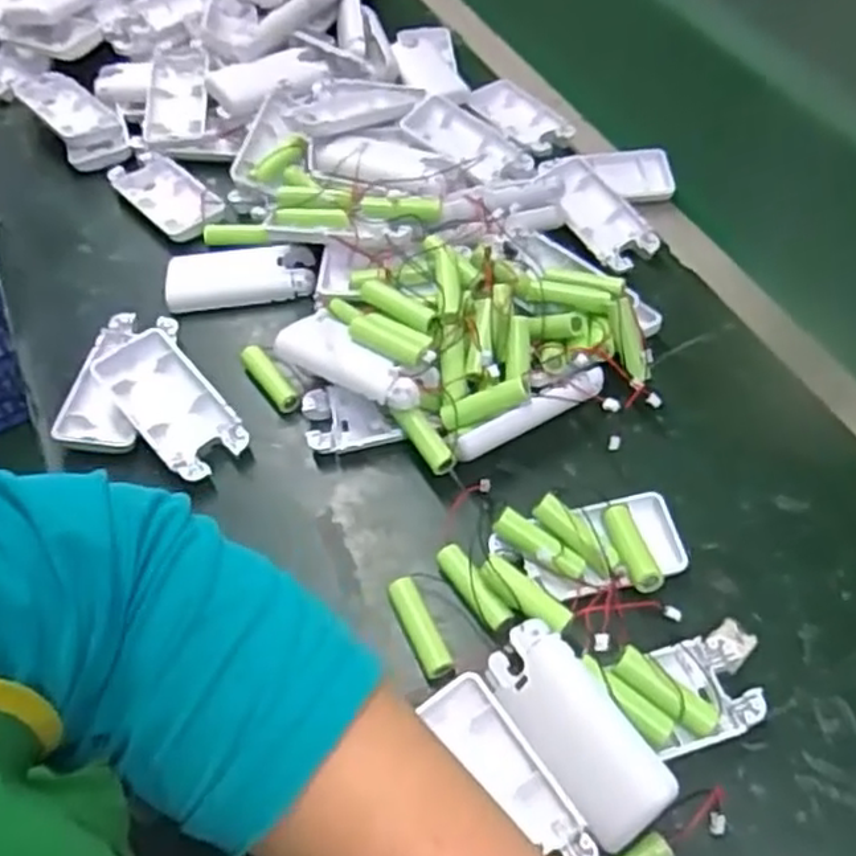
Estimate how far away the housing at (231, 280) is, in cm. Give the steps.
Endpoints: (164, 287), (314, 270)
Real span ≈ 9.9 cm
Apparent span = √((314 - 164)² + (287 - 270)²) = 151 px
Focal length ≈ 820 px
Distance from the camera = focal length · real span / apparent span = 820 · 9.9 / 151 = 53.8 cm
